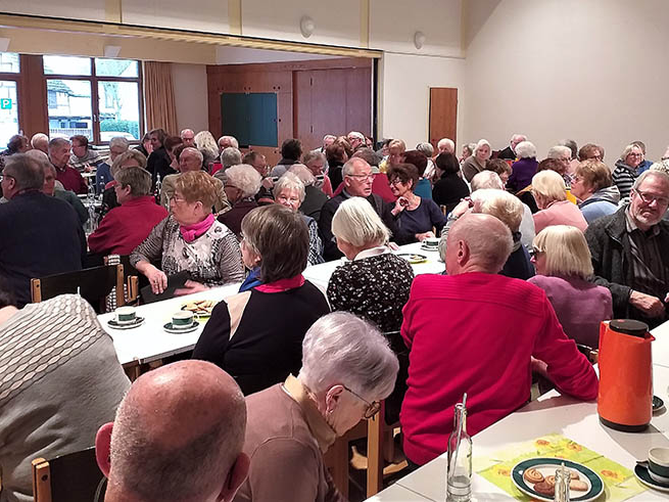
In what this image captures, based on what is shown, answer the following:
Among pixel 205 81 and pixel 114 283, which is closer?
pixel 114 283

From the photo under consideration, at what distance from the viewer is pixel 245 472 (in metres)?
1.05

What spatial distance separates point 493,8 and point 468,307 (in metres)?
11.1

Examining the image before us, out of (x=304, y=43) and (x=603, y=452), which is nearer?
(x=603, y=452)

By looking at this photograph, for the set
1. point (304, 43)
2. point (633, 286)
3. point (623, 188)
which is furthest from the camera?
point (304, 43)

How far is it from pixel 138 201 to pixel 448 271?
2.97 m

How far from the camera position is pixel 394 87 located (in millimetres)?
11738

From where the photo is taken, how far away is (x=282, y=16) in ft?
32.4

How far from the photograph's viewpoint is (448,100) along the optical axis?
41.7ft

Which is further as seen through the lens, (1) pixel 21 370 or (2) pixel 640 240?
(2) pixel 640 240

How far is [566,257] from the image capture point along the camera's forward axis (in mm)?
2997

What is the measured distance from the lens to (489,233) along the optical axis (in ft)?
8.23

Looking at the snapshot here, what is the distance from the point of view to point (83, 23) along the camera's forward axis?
25.7 ft

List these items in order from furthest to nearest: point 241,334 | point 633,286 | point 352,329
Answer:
point 633,286
point 241,334
point 352,329

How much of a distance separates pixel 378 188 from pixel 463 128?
693cm

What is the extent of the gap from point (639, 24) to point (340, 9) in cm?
463

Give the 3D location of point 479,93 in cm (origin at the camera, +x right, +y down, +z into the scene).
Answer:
(266, -288, 1285)

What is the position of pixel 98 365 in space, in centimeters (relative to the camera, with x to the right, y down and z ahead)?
(-69, 34, 209)

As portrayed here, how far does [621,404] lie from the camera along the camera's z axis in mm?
2174

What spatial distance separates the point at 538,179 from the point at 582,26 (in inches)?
298

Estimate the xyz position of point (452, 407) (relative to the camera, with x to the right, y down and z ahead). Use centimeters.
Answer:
(41, 55, 245)

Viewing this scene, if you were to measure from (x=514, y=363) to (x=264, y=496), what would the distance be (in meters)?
1.13

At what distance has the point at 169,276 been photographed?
3969mm
